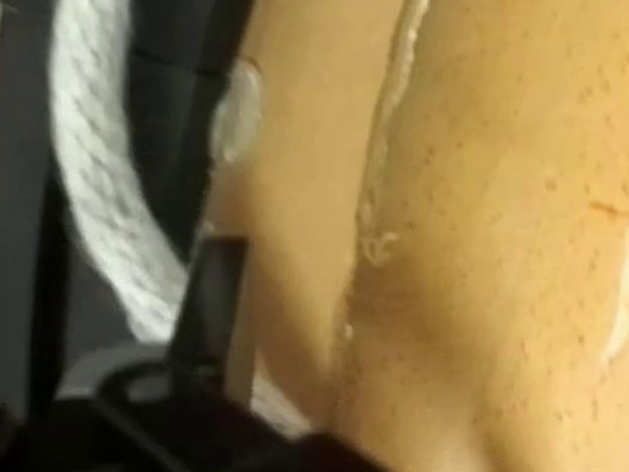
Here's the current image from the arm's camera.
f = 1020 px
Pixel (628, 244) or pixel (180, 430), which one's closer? pixel (180, 430)
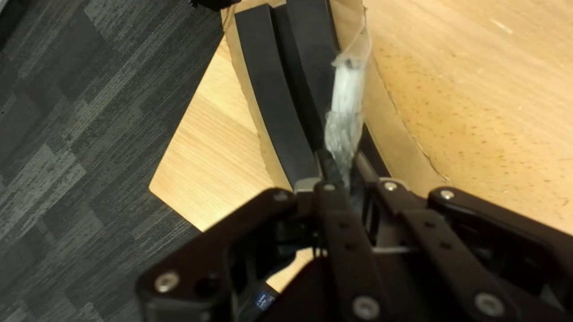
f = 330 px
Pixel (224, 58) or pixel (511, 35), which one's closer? pixel (511, 35)
